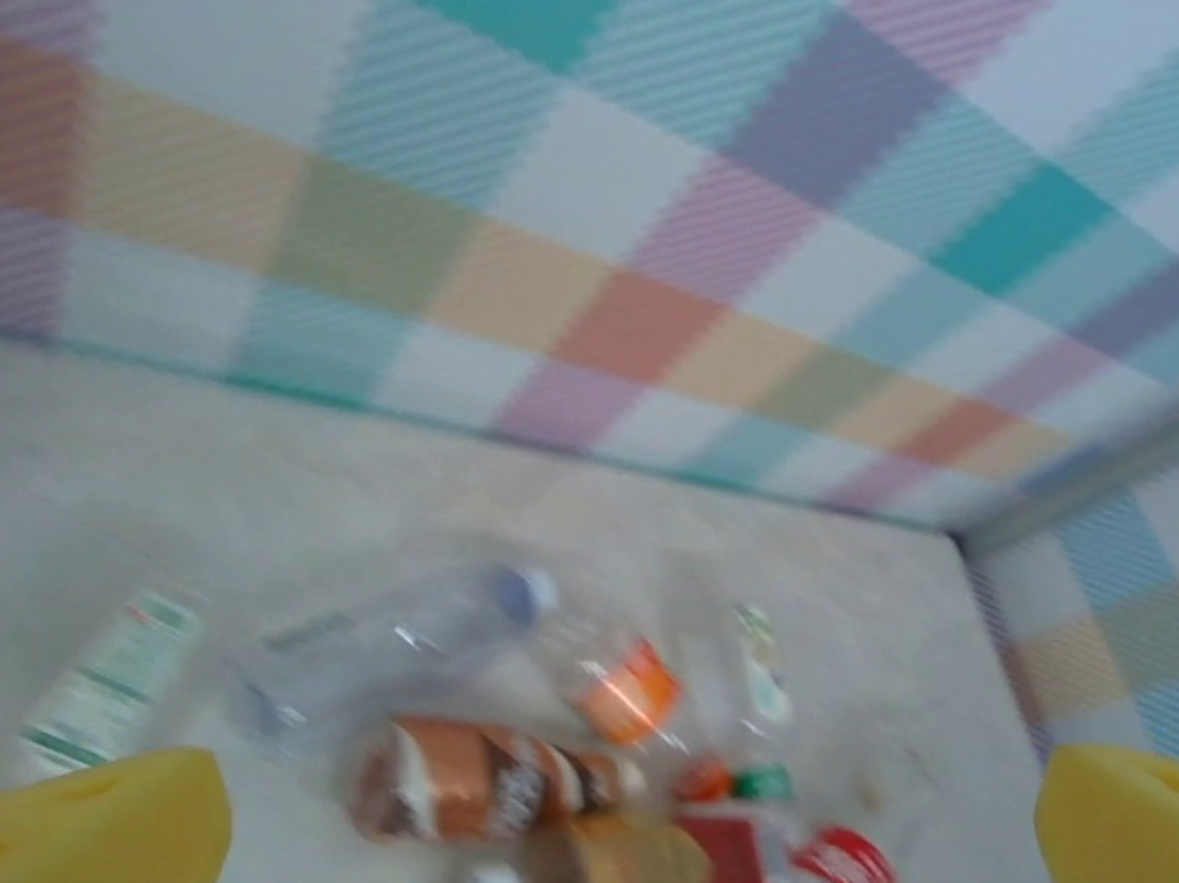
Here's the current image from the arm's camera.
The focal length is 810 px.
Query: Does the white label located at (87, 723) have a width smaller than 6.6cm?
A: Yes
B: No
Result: A: Yes
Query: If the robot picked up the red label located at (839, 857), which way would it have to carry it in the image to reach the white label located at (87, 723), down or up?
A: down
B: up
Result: B: up
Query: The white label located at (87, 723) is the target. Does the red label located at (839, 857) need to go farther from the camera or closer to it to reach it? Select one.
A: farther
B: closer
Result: B: closer
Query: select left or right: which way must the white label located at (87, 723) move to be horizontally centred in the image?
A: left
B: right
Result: B: right
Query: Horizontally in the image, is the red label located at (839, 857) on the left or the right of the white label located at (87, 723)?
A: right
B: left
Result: A: right
